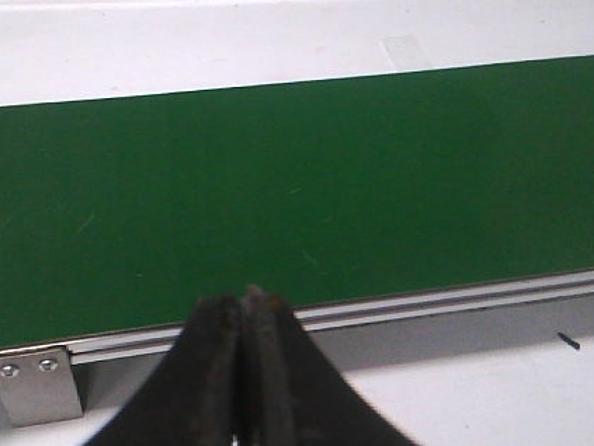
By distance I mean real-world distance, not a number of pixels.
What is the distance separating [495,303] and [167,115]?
0.195m

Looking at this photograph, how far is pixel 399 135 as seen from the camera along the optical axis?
386 mm

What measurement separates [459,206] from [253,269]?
0.113 metres

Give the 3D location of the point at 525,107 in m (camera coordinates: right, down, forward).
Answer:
(0.132, -0.068, 0.412)

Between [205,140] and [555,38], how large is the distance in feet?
1.157

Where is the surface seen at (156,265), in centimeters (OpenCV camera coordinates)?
(-6.5, 2.0, 31.4)

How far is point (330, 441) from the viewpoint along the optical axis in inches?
2.97

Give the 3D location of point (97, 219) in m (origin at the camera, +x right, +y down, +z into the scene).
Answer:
(-0.096, -0.002, 0.326)

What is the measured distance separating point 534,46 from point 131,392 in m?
0.420

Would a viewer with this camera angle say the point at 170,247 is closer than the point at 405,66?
Yes

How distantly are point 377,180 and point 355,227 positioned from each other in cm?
3.5

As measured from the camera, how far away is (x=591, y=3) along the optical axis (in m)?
0.618

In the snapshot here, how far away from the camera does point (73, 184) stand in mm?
338

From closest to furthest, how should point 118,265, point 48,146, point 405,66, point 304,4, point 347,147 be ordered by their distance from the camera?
1. point 118,265
2. point 48,146
3. point 347,147
4. point 405,66
5. point 304,4

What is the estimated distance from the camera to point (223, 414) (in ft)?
0.268

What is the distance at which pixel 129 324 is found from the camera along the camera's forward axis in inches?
11.57

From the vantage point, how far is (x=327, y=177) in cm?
36.0

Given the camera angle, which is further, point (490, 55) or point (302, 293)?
point (490, 55)

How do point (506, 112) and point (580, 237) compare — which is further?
point (506, 112)

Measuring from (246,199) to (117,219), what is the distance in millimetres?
65

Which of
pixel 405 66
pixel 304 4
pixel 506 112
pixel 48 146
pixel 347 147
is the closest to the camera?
pixel 48 146

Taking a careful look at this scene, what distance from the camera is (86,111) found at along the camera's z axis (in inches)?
14.60

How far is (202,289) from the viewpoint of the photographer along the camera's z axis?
31.0 cm
